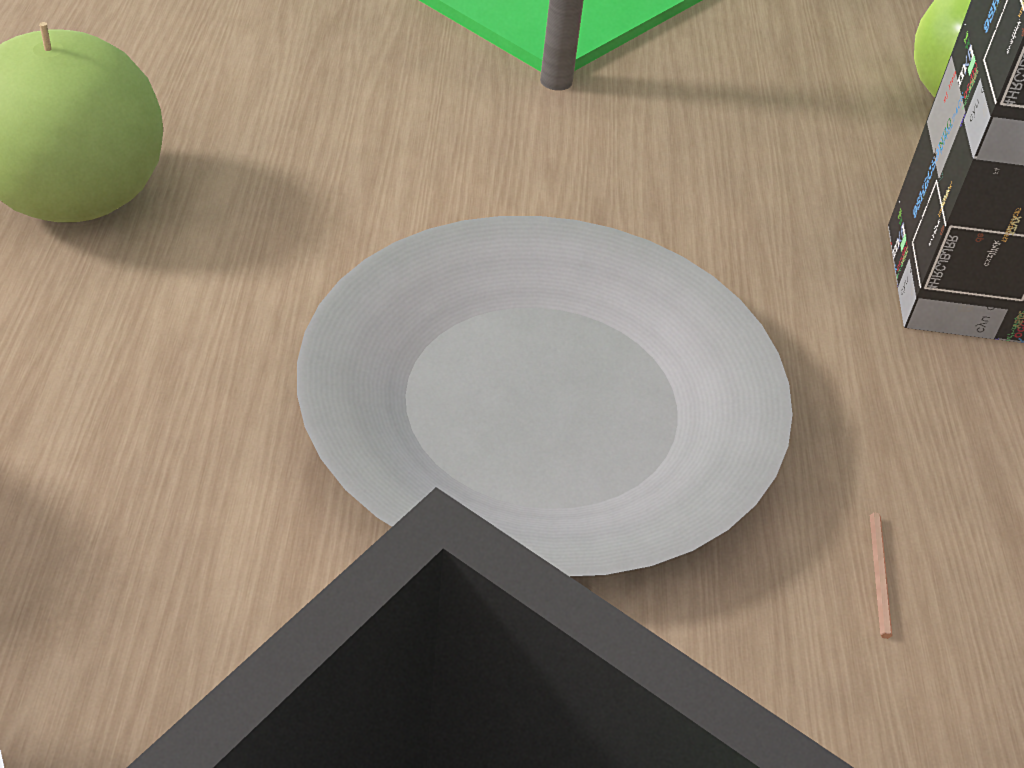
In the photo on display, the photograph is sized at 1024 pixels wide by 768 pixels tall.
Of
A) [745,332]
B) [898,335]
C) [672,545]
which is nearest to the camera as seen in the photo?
[672,545]

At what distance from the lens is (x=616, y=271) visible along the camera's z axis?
49.7 cm

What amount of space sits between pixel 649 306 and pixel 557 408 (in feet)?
0.20

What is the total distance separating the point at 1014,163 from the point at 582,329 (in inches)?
6.25

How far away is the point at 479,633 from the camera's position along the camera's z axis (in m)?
0.22

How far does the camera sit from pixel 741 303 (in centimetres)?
48.3

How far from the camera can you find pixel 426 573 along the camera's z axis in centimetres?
20.8

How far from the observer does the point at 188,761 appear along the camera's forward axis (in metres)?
0.18

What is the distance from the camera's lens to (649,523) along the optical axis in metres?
0.42

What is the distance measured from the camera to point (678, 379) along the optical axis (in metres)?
0.47

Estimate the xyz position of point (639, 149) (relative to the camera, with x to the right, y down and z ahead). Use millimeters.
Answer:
(55, -101, 573)

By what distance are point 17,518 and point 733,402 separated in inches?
9.31

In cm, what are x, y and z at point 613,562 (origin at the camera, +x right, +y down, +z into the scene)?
(3.0, 5.4, 39.8)

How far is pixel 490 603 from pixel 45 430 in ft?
0.90

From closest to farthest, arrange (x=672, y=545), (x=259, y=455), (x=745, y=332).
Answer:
(x=672, y=545)
(x=259, y=455)
(x=745, y=332)

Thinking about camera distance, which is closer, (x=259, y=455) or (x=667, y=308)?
(x=259, y=455)

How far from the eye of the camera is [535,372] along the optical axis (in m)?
0.47

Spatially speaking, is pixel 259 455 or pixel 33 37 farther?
pixel 33 37

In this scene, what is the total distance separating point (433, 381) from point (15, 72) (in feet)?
0.60

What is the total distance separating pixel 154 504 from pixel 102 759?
0.09 meters

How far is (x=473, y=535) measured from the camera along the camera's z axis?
21.0 centimetres

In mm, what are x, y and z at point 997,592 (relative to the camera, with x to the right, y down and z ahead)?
(155, 67, 424)

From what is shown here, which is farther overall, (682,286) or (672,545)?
(682,286)
